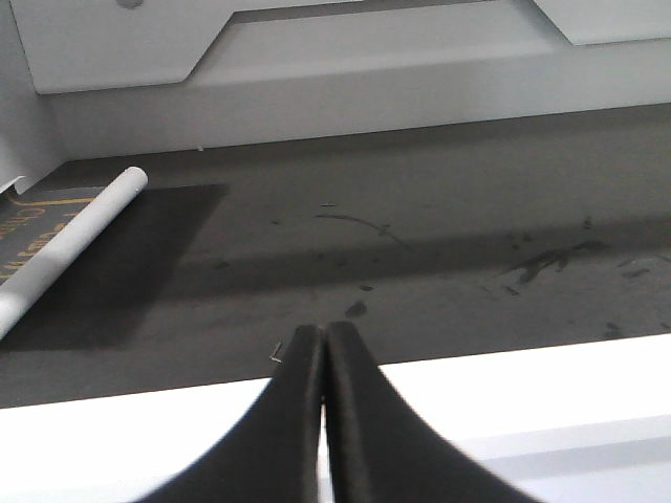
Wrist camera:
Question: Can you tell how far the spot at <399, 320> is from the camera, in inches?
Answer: Roughly 16.6 in

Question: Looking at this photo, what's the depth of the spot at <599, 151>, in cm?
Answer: Roughly 78.1 cm

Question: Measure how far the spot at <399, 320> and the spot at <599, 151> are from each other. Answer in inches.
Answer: Roughly 21.3 in

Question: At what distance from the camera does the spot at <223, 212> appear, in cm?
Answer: Roughly 68.1 cm

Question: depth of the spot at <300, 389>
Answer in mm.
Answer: Roughly 86 mm

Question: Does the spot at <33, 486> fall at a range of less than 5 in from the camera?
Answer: No

